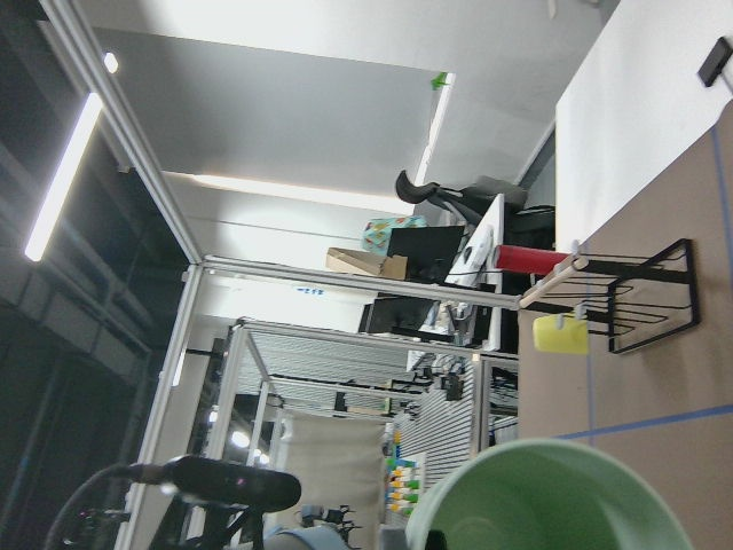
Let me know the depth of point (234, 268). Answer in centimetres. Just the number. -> 122.4
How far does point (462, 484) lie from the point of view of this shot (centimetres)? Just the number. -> 20.9
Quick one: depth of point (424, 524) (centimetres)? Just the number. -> 17.0
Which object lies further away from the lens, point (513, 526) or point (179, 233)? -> point (179, 233)
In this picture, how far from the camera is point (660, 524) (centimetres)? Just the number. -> 17.9
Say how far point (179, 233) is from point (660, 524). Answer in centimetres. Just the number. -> 108.7
